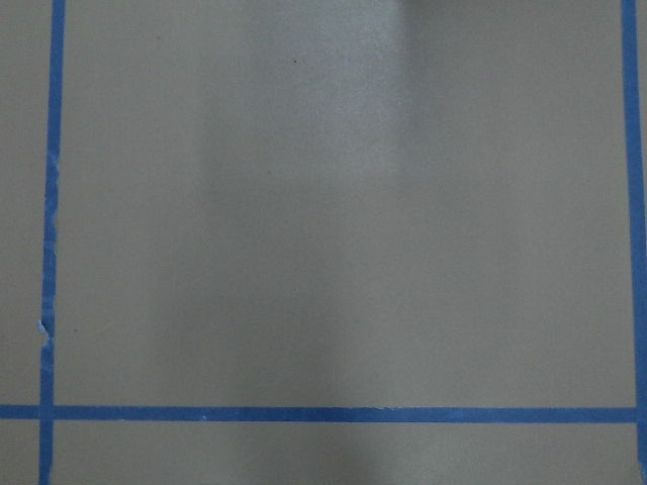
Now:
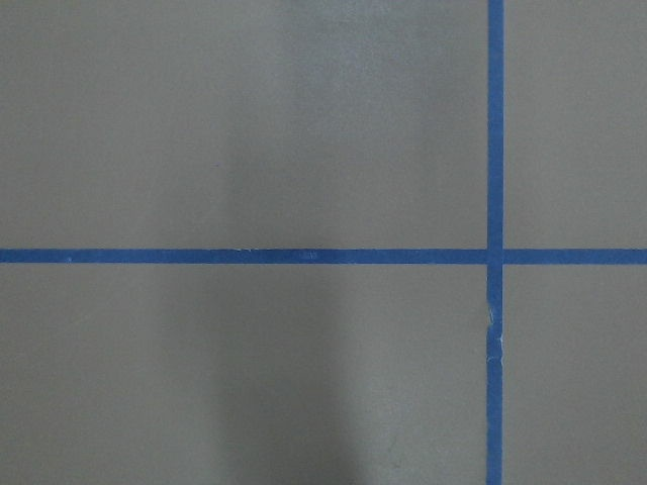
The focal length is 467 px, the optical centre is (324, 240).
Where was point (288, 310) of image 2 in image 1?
[433, 471]
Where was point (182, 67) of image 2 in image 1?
[320, 222]
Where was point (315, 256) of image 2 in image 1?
[461, 414]
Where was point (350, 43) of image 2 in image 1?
[490, 200]
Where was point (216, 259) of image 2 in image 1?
[358, 417]
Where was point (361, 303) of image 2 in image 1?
[509, 464]
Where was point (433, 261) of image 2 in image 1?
[581, 420]
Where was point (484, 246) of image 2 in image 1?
[633, 404]
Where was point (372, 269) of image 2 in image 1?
[519, 428]
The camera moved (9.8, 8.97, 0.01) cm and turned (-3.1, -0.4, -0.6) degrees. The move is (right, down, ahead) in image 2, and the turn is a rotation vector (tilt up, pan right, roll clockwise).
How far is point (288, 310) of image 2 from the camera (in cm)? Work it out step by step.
In image 1: (433, 471)
Lens distortion: small
With the camera's turn undone = (433, 471) rotated by (3.1, 0.4, 0.6) degrees = (431, 442)
Disparity in x = 431 - 288 = 143 px
Pixels from centre = 431 - 324 = 107 px
Depth = (focal length * move right - pixels from centre * move ahead) / disparity = (467 * 9.8 - 107 * 0.01) / 143 = (4576.6 - 1.07) / 143 = 4575.53 / 143 = 32.0 cm
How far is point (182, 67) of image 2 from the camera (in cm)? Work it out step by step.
In image 1: (320, 222)
Lens distortion: small
With the camera's turn undone = (320, 222) rotated by (3.1, 0.4, 0.6) degrees = (324, 197)
Disparity in x = 324 - 182 = 142 px
Pixels from centre = 324 - 324 = 0 px
Depth = (focal length * move right - pixels from centre * move ahead) / disparity = (467 * 9.8 - 0 * 0.01) / 142 = (4576.6 - 0) / 142 = 4576.6 / 142 = 32.2 cm
